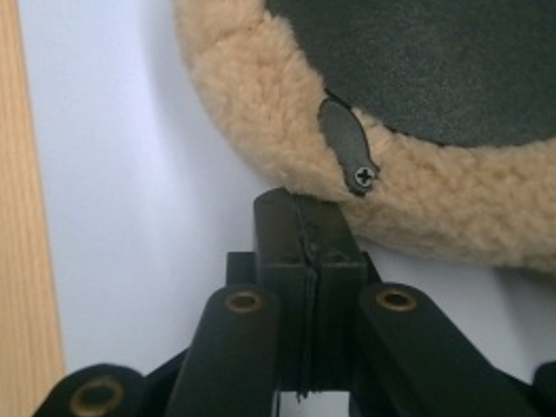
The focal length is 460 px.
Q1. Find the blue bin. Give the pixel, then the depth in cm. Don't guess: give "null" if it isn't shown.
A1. null

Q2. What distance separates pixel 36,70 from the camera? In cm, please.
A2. 12.5

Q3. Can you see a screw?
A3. Yep.

